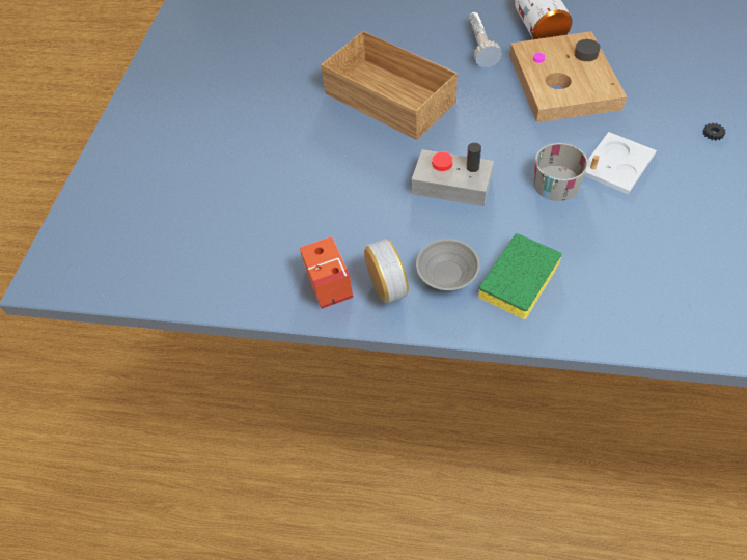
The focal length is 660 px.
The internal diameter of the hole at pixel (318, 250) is 1.3 centimeters.
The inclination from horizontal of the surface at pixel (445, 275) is 0°.
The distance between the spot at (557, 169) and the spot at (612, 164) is 8.5 centimeters.
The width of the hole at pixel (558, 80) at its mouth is 4.4 centimeters.
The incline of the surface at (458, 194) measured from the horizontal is 90°.
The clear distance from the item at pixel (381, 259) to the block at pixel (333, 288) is 3.3 centimeters.
